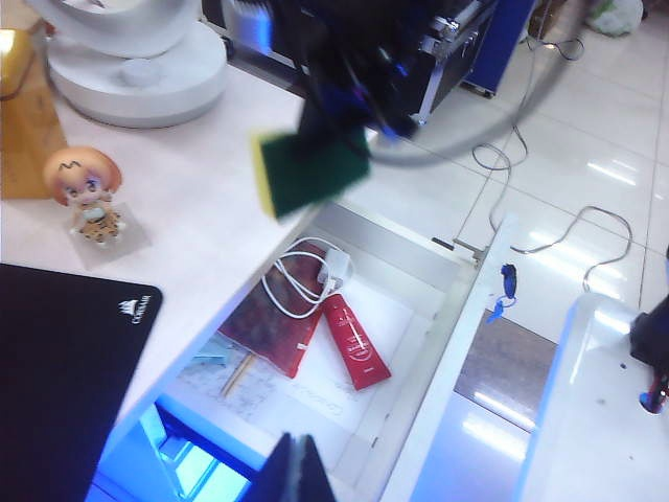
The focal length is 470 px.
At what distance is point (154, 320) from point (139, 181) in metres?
0.177

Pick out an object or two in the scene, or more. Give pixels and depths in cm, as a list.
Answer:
- open drawer [418,315]: 64.9 cm

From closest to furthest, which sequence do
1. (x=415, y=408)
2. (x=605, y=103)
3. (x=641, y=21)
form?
1. (x=415, y=408)
2. (x=605, y=103)
3. (x=641, y=21)

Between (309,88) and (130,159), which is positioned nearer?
(309,88)

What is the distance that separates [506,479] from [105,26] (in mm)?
1147

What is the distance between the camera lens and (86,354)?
37.5 centimetres

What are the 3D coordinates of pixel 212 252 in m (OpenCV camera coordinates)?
(-0.127, 0.000, 0.462)

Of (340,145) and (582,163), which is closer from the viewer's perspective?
(340,145)

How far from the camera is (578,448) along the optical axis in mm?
400

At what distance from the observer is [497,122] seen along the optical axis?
6.705 ft

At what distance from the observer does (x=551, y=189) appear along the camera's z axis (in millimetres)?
1810

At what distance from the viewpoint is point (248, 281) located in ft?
1.479

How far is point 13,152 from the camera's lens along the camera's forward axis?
16.80 inches

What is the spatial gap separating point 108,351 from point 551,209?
1.665m

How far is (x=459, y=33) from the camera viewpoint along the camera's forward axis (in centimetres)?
153.3

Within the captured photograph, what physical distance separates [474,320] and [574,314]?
10.8cm

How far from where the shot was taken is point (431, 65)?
1.580 meters

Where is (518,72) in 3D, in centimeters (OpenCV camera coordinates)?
(86.4, -88.4, 234.8)
